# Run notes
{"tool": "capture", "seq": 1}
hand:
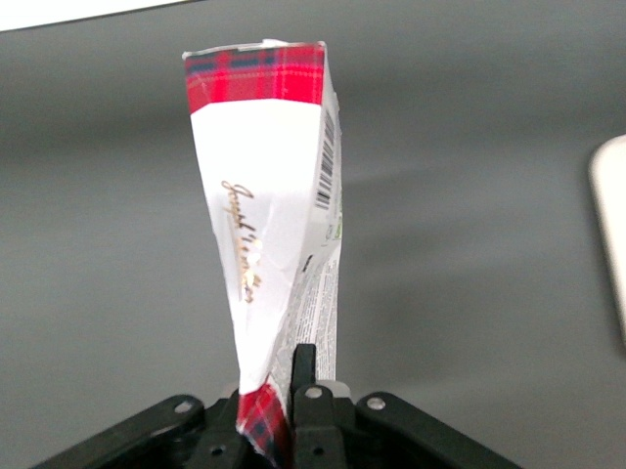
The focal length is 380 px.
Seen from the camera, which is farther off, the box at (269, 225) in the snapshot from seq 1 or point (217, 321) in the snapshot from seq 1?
Comparing point (217, 321) in the snapshot from seq 1 and the box at (269, 225) in the snapshot from seq 1, the more distant object is point (217, 321) in the snapshot from seq 1.

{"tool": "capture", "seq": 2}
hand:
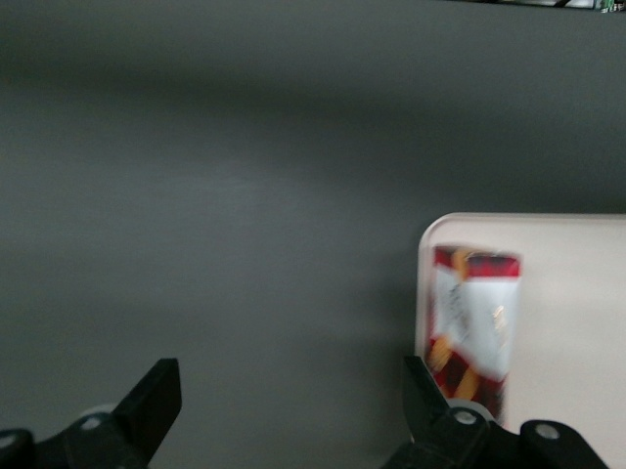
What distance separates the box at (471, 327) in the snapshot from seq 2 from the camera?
Along the camera's viewing axis, the box at (471, 327) in the snapshot from seq 2 is 31.0 cm out.

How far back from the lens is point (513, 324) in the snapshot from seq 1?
From where the picture was taken, point (513, 324) in the snapshot from seq 1 is about 43.1 cm away.

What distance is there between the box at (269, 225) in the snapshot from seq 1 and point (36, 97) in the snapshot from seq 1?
The vector from the box at (269, 225) in the snapshot from seq 1 to point (36, 97) in the snapshot from seq 1 has a length of 43.4 cm.

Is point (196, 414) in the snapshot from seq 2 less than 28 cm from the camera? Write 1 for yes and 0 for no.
0

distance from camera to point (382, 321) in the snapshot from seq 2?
In camera coordinates, point (382, 321) in the snapshot from seq 2 has a depth of 40.0 cm.

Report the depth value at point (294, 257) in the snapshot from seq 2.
Looking through the camera, point (294, 257) in the snapshot from seq 2 is about 40.5 cm away.

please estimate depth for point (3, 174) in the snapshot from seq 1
The scene depth at point (3, 174) in the snapshot from seq 1 is 40.2 cm.

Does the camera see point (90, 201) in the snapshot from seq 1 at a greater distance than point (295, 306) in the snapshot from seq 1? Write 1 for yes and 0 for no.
1

